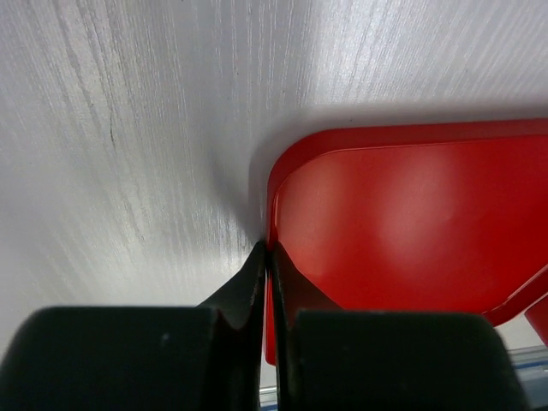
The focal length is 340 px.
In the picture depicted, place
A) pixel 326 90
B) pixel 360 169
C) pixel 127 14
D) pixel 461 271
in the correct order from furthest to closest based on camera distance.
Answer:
1. pixel 461 271
2. pixel 360 169
3. pixel 326 90
4. pixel 127 14

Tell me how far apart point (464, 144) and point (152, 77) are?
10.7 cm

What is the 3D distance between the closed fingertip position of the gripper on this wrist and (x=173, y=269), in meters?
0.044

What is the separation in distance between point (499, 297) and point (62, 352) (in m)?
0.273

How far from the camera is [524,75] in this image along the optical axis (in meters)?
0.108

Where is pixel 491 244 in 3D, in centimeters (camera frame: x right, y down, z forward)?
(11.5, 2.0, 17.7)

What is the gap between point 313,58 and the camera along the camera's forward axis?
92 millimetres

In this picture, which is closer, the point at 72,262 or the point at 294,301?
the point at 294,301

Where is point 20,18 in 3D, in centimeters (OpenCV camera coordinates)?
(-5.6, -4.2, 7.4)

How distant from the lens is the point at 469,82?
0.106m

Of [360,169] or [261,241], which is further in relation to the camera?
[261,241]

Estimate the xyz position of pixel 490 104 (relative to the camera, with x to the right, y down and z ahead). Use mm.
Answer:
(74, -35, 114)

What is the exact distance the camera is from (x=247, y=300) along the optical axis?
0.265 feet

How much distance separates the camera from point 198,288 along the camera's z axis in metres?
0.167

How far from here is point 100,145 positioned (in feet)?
0.327

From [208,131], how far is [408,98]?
2.52 inches

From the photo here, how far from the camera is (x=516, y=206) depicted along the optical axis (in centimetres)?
15.5

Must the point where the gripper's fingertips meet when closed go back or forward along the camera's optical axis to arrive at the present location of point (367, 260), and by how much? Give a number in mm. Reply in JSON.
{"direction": "forward", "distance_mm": 21}

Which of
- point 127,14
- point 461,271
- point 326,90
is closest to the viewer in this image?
point 127,14

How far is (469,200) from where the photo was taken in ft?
0.480

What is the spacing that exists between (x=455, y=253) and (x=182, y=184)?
14.7 centimetres

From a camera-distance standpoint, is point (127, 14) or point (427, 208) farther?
point (427, 208)

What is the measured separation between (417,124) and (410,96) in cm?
1.2

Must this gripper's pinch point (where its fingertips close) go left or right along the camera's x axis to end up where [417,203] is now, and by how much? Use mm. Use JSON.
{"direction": "right", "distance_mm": 64}

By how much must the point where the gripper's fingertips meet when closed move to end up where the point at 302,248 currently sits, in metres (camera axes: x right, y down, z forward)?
(0.016, 0.001, 0.005)

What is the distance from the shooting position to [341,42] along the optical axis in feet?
0.295

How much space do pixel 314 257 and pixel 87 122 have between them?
0.109 m
